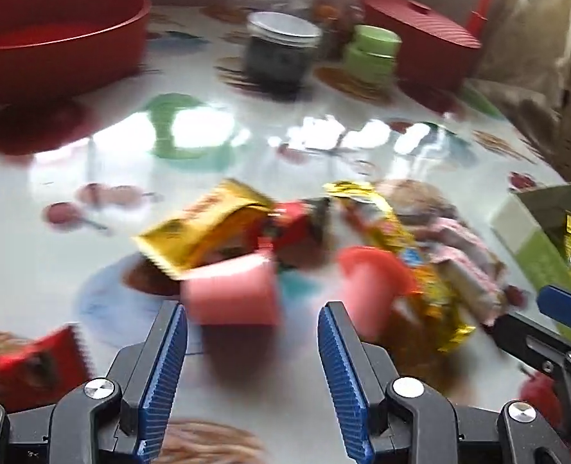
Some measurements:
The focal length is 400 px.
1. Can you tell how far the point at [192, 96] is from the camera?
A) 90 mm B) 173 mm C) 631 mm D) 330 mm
D) 330 mm
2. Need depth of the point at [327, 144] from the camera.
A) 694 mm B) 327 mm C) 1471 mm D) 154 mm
B) 327 mm
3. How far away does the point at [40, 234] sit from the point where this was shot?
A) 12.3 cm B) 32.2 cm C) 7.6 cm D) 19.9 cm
D) 19.9 cm
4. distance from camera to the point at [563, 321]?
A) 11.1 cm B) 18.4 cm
B) 18.4 cm
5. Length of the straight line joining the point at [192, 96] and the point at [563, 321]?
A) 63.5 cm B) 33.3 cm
B) 33.3 cm
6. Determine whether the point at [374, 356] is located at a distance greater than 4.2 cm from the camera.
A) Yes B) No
A) Yes
